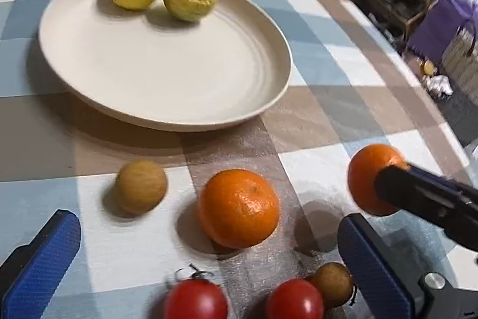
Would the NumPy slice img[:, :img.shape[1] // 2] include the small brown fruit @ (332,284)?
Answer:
no
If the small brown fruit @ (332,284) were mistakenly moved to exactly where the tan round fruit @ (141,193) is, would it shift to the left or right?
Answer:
left
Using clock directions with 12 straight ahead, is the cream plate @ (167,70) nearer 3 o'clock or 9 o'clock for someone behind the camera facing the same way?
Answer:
9 o'clock
